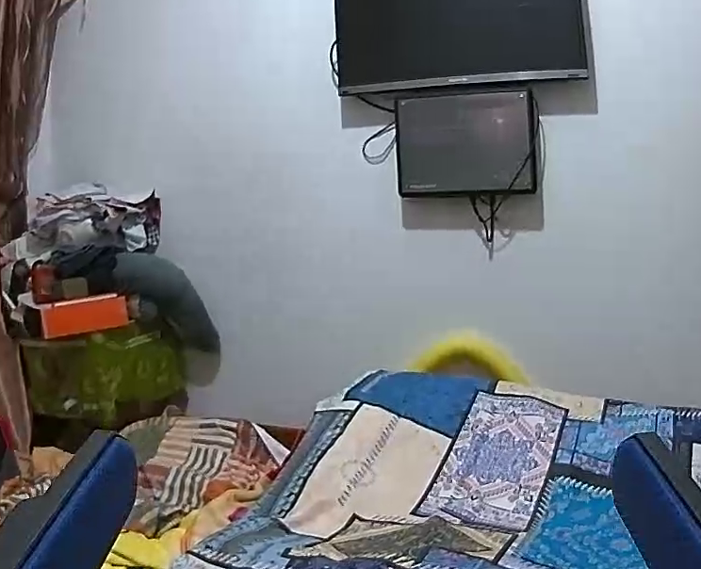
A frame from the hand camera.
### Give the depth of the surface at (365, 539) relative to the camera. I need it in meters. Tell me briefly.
Looking through the camera, the surface at (365, 539) is about 0.703 m away.

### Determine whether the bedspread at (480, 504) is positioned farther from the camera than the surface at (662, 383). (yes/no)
no

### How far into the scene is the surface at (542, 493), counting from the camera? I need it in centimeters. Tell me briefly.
The surface at (542, 493) lies at roughly 78.8 cm from the camera.

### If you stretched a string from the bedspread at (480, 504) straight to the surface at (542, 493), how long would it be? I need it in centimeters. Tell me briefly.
The bedspread at (480, 504) and the surface at (542, 493) sit about 9.5 cm from each other.

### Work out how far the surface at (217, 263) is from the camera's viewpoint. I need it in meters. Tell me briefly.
The surface at (217, 263) sits 1.973 m from the camera.

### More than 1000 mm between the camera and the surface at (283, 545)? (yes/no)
no

